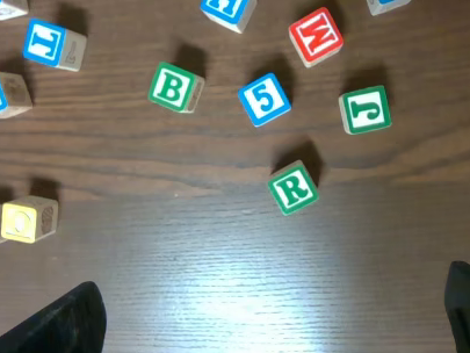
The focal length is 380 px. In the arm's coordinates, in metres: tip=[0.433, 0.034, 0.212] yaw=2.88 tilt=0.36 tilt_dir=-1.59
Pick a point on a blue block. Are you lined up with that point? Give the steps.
Blue block: at (264, 99)
Going straight down, the gripper lands at: (285, 192)
Offset right in the image ≈ -0.016 m
Offset up in the image ≈ 0.069 m
Image right, in the arm's axes = (cos(yaw), sin(yaw)) = (cos(2.88), sin(2.88)) = (-0.966, 0.259)
Image up, in the arm's axes = (-sin(yaw), cos(yaw)) = (-0.259, -0.966)
Move = offset right × image right + offset up × image up = -0.016 × (-0.966, 0.259) + 0.069 × (-0.259, -0.966) = (-0.002, -0.071) m
Goal = tip + move = (0.433, 0.034) + (-0.002, -0.071) = (0.431, -0.037) m
Distance to move = √((-0.002)² + (-0.071)²) = 0.071 m
Lined up (within 0.02 m)? 0.071 ≥ 0.02, so no
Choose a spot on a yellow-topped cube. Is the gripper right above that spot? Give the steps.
Yellow-topped cube: at (31, 211)
Going straight down, the gripper lands at: (285, 192)
Offset right in the image ≈ -0.207 m
Offset up in the image ≈ -0.021 m
Image right, in the arm's axes = (cos(yaw), sin(yaw)) = (cos(2.88), sin(2.88)) = (-0.966, 0.259)
Image up, in the arm's axes = (-sin(yaw), cos(yaw)) = (-0.259, -0.966)
Move = offset right × image right + offset up × image up = -0.207 × (-0.966, 0.259) + (-0.021) × (-0.259, -0.966) = (0.205, -0.033) m
Goal = tip + move = (0.433, 0.034) + (0.205, -0.033) = (0.638, 0.001) m
Distance to move = √(0.205² + (-0.033)²) = 0.208 m
Lined up (within 0.02 m)? 0.208 ≥ 0.02, so no
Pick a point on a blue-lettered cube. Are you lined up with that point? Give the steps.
Blue-lettered cube: at (55, 44)
Going straight down, the gripper lands at: (285, 192)
Offset right in the image ≈ -0.176 m
Offset up in the image ≈ 0.110 m
Image right, in the arm's axes = (cos(yaw), sin(yaw)) = (cos(2.88), sin(2.88)) = (-0.966, 0.259)
Image up, in the arm's axes = (-sin(yaw), cos(yaw)) = (-0.259, -0.966)
Move = offset right × image right + offset up × image up = -0.176 × (-0.966, 0.259) + 0.110 × (-0.259, -0.966) = (0.142, -0.152) m
Goal = tip + move = (0.433, 0.034) + (0.142, -0.152) = (0.575, -0.118) m
Distance to move = √(0.142² + (-0.152)²) = 0.208 m
Lined up (within 0.02 m)? 0.208 ≥ 0.02, so no
